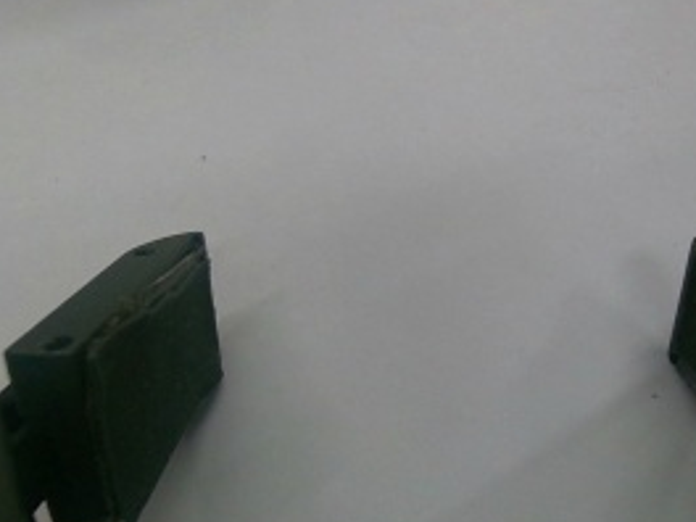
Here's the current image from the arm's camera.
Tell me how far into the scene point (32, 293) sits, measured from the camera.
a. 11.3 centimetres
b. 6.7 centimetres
a
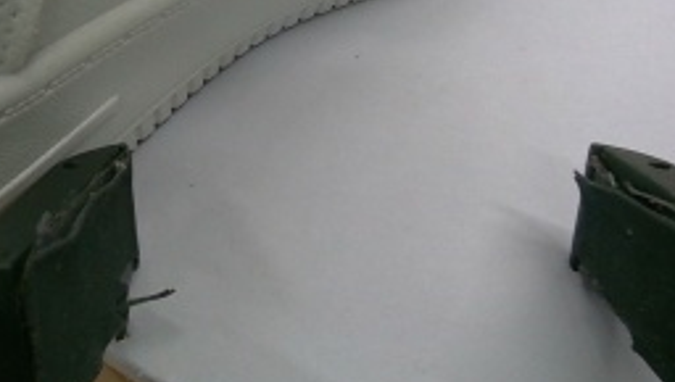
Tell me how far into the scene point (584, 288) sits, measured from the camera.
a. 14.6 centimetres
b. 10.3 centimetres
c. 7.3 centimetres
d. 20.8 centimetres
b
